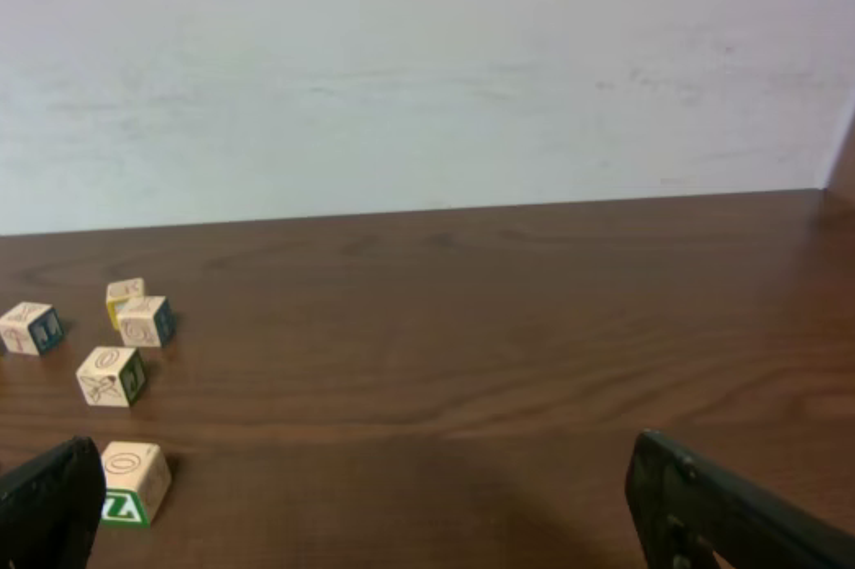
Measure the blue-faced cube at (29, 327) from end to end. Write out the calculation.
Actual span ≈ 4.2 cm
Edge pixels: (18, 304), (42, 351)
Span in the image = √((42 - 18)² + (351 - 304)²) = 53 px
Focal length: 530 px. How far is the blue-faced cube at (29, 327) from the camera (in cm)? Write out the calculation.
Depth = focal length × actual span / span in the image = 530 × 4.2 / 53 = 42.0 cm
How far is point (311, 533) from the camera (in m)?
0.271
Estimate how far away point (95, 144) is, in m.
0.561
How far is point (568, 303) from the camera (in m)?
0.440
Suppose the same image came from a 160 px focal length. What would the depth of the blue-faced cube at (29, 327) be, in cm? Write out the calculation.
Depth = focal length × actual span / span in the image = 160 × 4.2 / 53 = 12.7 cm
